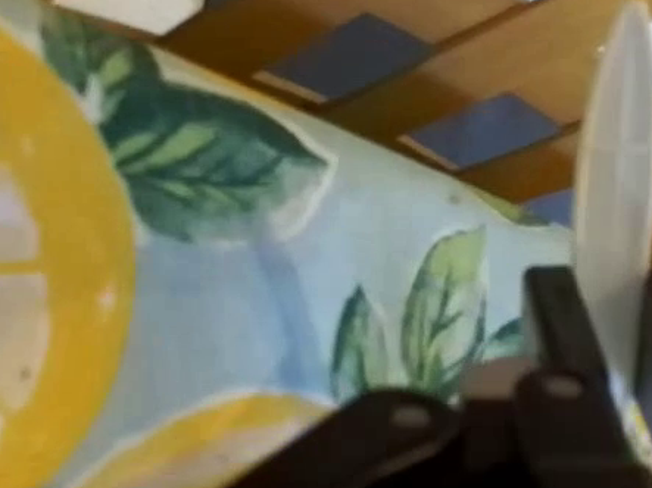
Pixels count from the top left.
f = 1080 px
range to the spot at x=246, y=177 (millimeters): 182
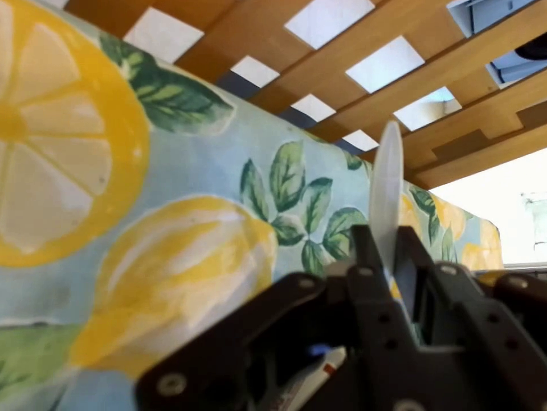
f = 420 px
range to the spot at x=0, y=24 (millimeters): 125
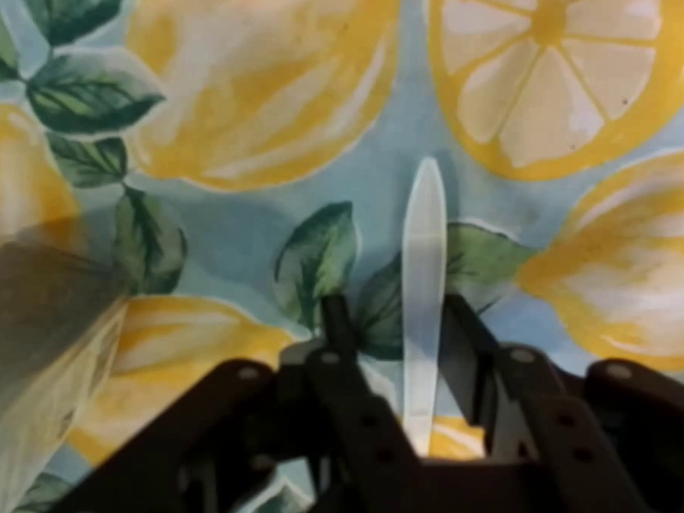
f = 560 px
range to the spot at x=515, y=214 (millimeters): 162
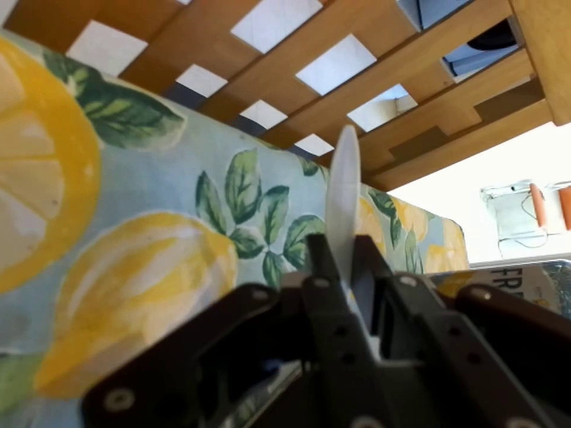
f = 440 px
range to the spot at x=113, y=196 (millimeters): 147
